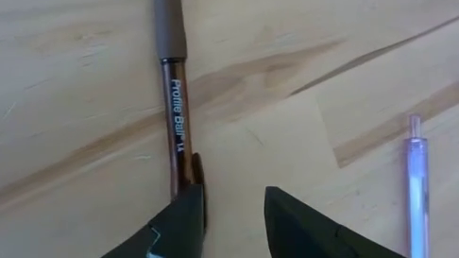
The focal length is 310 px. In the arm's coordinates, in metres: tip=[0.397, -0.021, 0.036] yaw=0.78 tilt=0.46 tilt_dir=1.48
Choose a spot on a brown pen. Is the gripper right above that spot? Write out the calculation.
Brown pen: pixel (171, 43)
Spot straight below the gripper: (209, 186)
Error right in the picture ≈ -0.018 m
Error up in the picture ≈ 0.059 m
Picture right, in the arm's axes = (cos(yaw), sin(yaw)) = (cos(0.78), sin(0.78)) = (0.711, 0.703)
Picture up, in the arm's axes = (-sin(yaw), cos(yaw)) = (-0.703, 0.711)
Move = error right · picture right + error up · picture up = -0.018 · (0.711, 0.703) + 0.059 · (-0.703, 0.711) = (-0.054, 0.029) m
New position = tip + move = (0.397, -0.021) + (-0.054, 0.029) = (0.343, 0.008) m
Distance to move = √((-0.054)² + 0.029²) = 0.061 m
Lined up (within 0.02 m)? 0.061 ≥ 0.02, so no
